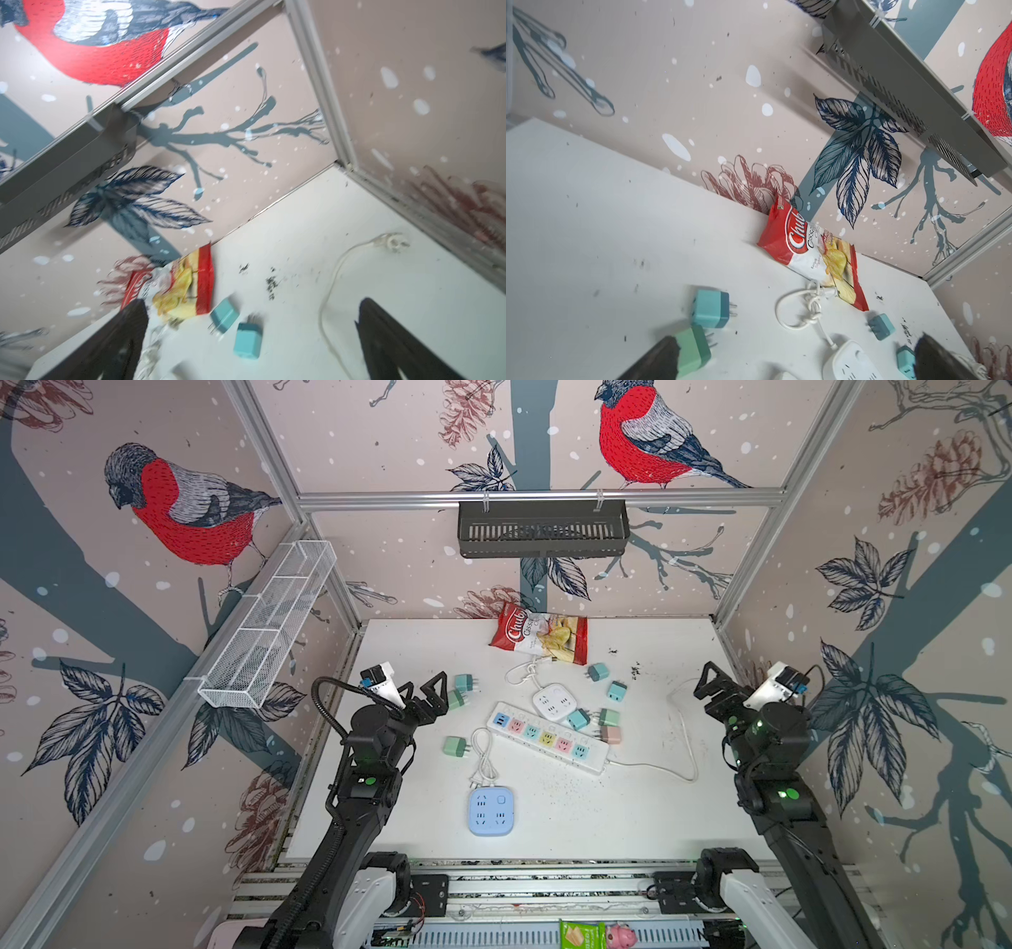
Along the gripper's axis, how far is the red crinkled snack bag at (788, 237) ahead of the jaws? 34.2 centimetres.
distance left right from fingers to the red crinkled snack bag at (788, 237)? 0.9 centimetres left.
